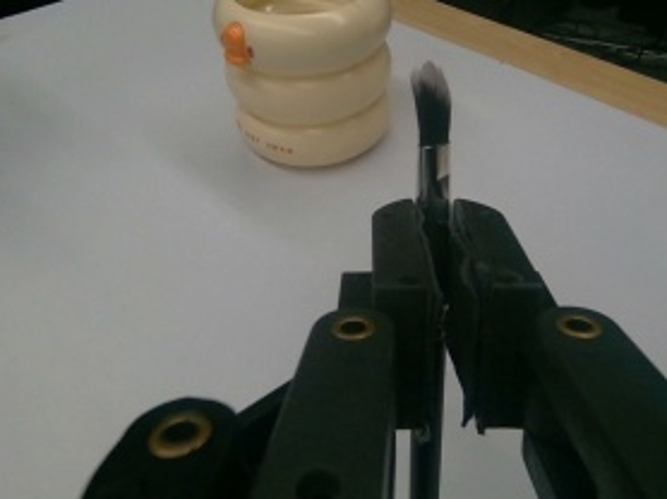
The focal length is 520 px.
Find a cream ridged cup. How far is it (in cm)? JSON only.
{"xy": [322, 94], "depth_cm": 29.5}
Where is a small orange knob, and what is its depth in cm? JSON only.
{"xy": [238, 53], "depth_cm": 27.6}
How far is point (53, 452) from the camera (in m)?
0.209
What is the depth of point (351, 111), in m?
0.312
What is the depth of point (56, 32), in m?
0.466
